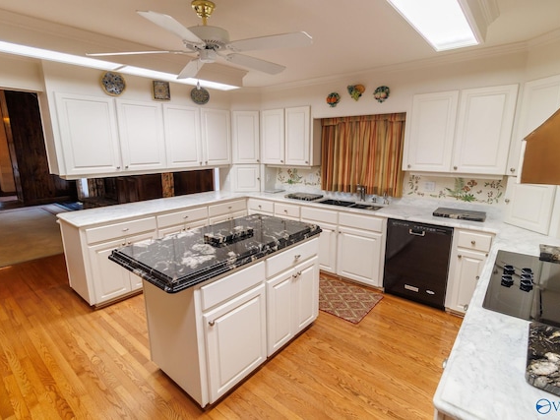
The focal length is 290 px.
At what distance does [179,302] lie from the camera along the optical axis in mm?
1695

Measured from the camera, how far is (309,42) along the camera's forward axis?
1579 mm

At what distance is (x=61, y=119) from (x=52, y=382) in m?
2.26

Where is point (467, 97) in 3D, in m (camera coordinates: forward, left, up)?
(2.74, -1.76, 1.05)

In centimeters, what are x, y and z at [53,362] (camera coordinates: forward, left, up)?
(220, 170, -114)

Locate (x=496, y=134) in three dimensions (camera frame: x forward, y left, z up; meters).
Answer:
(2.62, -1.93, 0.68)

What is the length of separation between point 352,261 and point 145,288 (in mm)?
2231

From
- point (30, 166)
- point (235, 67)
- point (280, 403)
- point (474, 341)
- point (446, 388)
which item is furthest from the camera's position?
point (30, 166)

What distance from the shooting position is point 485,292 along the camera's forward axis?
4.59ft

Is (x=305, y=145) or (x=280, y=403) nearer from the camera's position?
(x=280, y=403)

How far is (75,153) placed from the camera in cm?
294

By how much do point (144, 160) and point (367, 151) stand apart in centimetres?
273

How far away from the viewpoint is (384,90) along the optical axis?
3.25 metres

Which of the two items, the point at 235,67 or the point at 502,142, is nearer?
the point at 502,142

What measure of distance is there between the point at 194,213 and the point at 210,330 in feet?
7.14

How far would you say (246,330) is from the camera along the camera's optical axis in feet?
6.35

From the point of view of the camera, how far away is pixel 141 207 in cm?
346

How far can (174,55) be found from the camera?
118 inches

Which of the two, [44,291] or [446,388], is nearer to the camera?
[446,388]

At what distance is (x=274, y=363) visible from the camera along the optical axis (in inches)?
87.3

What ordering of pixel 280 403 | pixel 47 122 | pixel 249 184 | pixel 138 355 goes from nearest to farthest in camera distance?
pixel 280 403 < pixel 138 355 < pixel 47 122 < pixel 249 184

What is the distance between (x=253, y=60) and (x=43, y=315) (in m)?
3.01

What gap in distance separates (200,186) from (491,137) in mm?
4589
